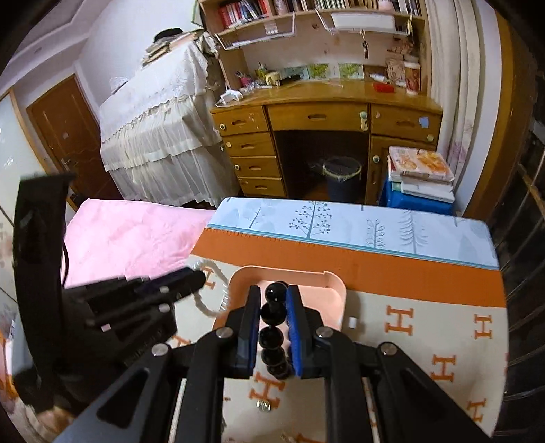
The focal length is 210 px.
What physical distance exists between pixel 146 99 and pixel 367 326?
1709mm

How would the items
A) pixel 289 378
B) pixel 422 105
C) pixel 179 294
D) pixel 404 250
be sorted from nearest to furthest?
pixel 179 294
pixel 289 378
pixel 404 250
pixel 422 105

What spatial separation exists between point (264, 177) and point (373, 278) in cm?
109.2

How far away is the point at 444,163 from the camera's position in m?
0.602

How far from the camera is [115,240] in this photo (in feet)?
2.575

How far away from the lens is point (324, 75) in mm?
1133

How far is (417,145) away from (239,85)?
1123 mm

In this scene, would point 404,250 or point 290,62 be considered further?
point 290,62

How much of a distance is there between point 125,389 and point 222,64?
144.4 cm

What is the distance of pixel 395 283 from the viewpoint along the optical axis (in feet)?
0.954

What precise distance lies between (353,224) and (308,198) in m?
1.016

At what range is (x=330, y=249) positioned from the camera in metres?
0.367

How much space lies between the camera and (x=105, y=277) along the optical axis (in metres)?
0.647

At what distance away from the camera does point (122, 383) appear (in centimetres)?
4.1

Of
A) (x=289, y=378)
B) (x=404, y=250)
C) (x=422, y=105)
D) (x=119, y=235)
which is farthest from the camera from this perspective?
(x=119, y=235)

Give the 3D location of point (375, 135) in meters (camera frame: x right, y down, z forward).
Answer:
(0.471, -0.405, 0.842)

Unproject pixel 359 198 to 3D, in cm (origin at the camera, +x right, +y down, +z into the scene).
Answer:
(55.2, -15.4, 125.8)

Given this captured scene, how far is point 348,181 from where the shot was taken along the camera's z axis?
1.160 metres

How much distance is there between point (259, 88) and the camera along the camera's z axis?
1.156m

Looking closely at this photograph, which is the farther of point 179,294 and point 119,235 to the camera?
point 119,235

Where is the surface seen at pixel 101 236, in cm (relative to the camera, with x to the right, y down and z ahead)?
(-89.7, 6.1, 84.7)

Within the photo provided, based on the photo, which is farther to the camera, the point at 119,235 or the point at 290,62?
the point at 290,62

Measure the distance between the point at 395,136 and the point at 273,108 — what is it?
1.945 ft
